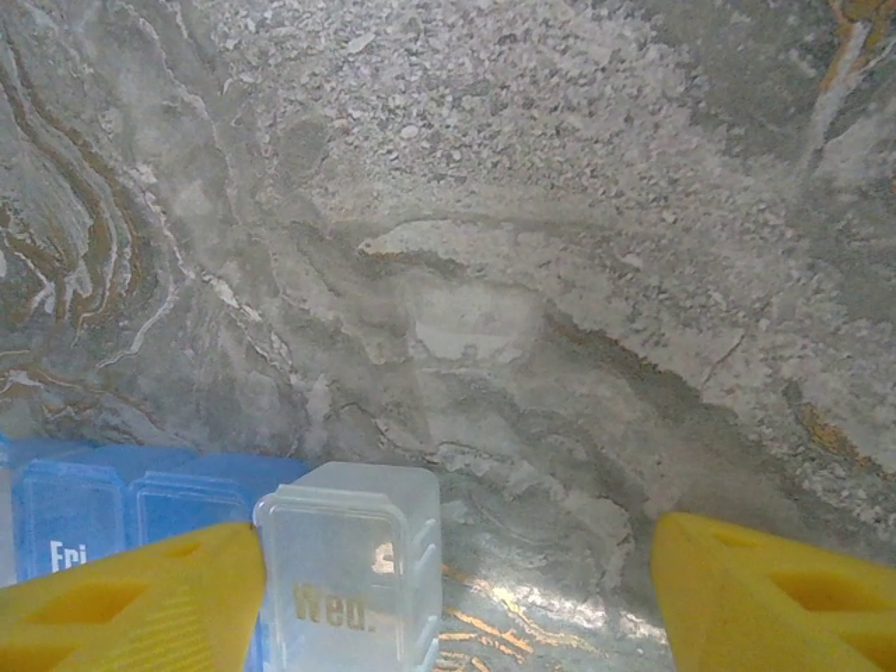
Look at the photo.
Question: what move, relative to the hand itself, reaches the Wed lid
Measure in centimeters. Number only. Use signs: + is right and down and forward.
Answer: [-1.8, 0.2, -0.2]

